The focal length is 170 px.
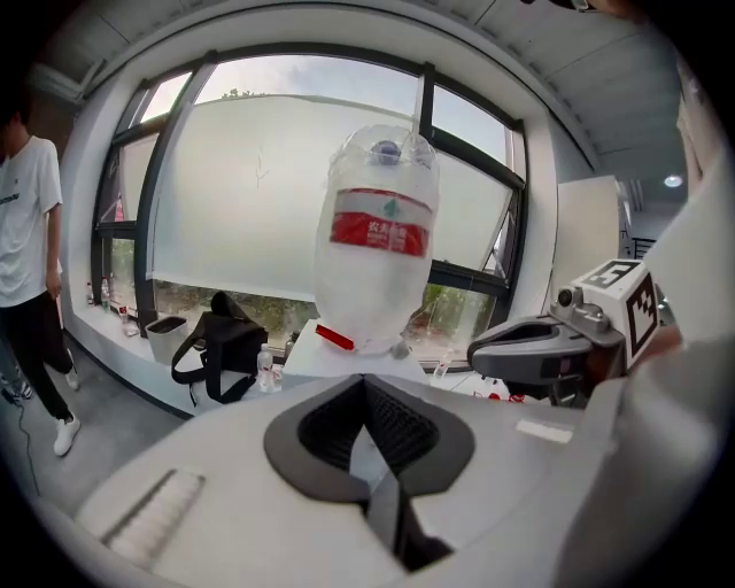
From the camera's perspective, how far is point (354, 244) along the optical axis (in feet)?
0.95

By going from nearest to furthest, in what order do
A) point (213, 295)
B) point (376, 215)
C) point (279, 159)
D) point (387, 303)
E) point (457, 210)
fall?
point (376, 215), point (387, 303), point (279, 159), point (213, 295), point (457, 210)

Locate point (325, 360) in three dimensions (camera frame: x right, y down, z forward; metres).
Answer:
(-0.081, 0.140, 0.340)

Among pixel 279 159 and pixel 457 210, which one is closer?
pixel 279 159

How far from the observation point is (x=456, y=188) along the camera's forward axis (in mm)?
975

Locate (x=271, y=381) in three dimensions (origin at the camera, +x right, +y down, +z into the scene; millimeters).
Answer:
(-462, 445, 746)

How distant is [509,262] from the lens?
1.07m

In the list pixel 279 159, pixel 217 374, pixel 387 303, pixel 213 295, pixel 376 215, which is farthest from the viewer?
pixel 213 295

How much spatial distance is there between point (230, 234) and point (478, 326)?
1880 mm

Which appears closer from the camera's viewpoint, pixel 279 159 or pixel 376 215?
pixel 376 215

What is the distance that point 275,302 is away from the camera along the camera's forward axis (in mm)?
954

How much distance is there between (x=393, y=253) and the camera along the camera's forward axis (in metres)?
0.29

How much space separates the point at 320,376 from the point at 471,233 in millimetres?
1280

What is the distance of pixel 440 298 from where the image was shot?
1.15 metres

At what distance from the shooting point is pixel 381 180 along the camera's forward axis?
26.3 cm

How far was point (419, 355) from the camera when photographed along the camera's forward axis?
4.003 feet

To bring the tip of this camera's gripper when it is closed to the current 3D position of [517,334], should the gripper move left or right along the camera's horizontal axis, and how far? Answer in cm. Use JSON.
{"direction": "right", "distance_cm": 13.7}

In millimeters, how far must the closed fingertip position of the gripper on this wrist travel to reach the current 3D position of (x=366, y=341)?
241

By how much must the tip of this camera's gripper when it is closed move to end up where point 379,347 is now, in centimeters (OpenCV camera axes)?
(2.5, 6.9, 26.4)

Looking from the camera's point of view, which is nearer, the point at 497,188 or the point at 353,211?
the point at 353,211

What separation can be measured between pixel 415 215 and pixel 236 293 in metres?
1.06

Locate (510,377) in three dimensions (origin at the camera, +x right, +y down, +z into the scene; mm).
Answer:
(115, 67, 105)

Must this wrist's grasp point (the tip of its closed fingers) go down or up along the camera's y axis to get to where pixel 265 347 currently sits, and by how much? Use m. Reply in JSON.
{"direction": "down", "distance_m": 0.200}

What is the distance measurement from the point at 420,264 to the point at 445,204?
36.47 inches

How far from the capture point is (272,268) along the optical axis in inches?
35.15

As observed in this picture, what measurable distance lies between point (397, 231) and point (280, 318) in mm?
938

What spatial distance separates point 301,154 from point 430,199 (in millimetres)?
883
